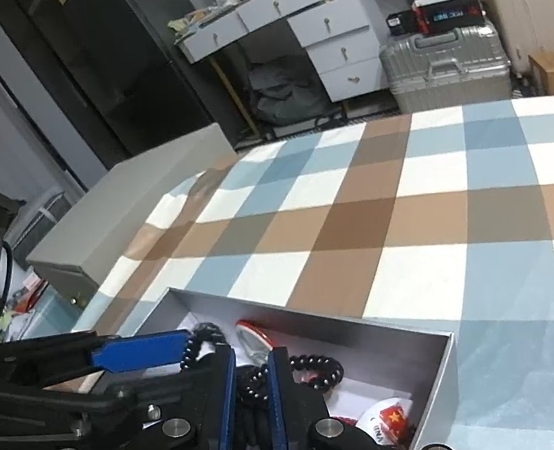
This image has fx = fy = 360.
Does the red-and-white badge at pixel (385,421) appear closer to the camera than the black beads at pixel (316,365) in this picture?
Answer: yes
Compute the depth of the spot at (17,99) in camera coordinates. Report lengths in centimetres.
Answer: Looks like 244.7 cm.
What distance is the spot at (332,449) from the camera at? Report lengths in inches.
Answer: Maybe 2.6 in.
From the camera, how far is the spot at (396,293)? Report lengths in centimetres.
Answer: Around 22.1 cm.
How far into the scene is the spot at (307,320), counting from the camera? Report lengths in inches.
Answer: The spot at (307,320) sits about 6.3 in away.
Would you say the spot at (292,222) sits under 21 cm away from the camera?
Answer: no
